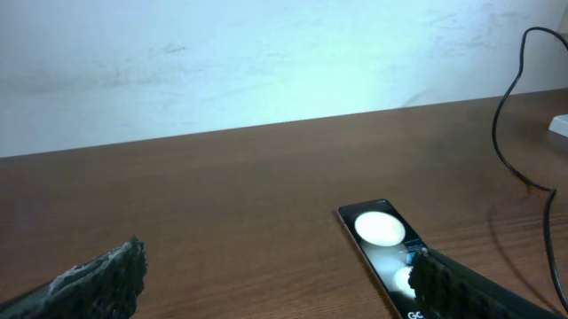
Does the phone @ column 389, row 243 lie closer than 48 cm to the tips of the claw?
yes
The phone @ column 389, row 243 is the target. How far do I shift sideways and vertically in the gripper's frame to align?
right: 11.5 cm; down: 14.8 cm
